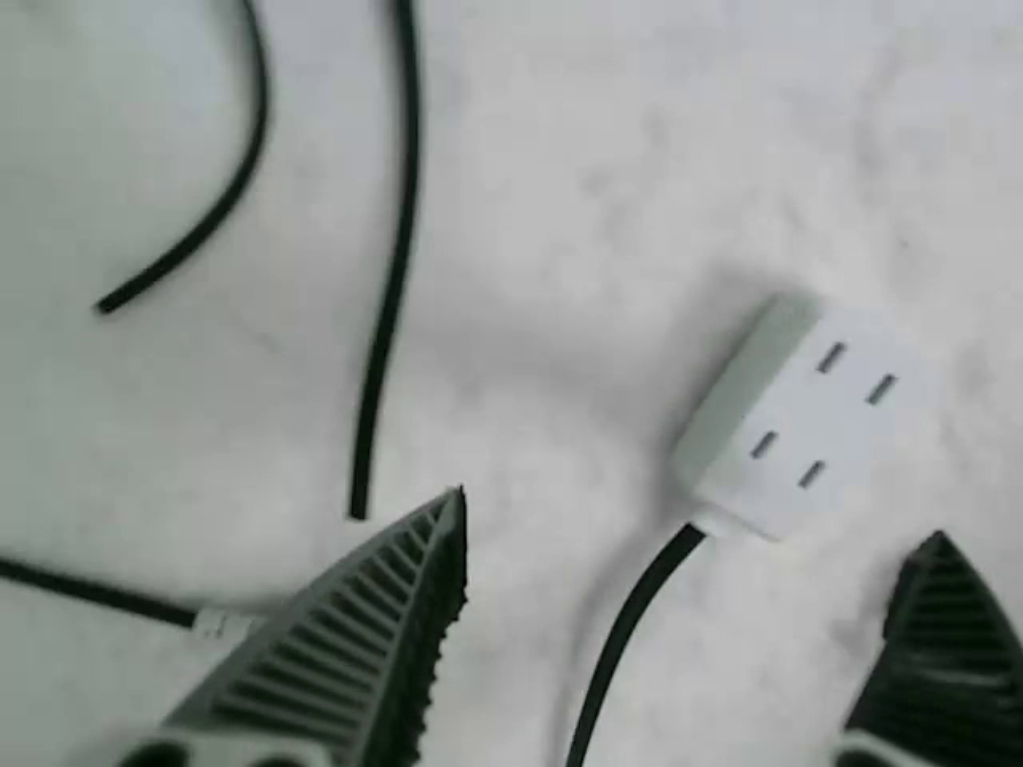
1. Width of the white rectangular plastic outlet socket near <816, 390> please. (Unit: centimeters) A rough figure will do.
~4 cm
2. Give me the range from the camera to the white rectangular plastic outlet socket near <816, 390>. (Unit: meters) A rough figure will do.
~0.14 m
